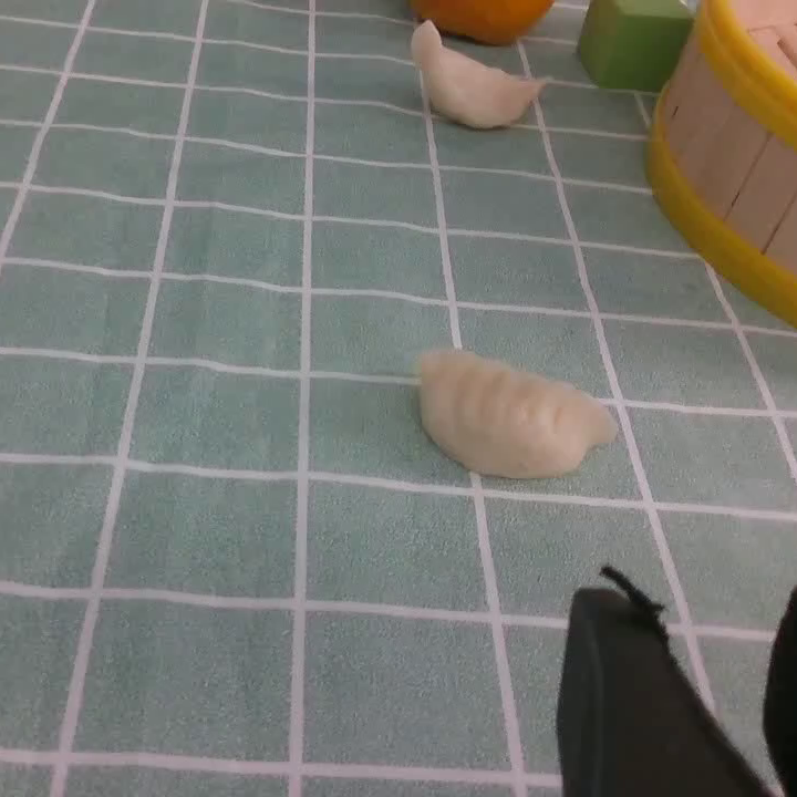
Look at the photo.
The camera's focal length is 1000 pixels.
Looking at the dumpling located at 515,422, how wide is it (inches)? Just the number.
1.2
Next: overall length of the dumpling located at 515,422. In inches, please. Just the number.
1.9
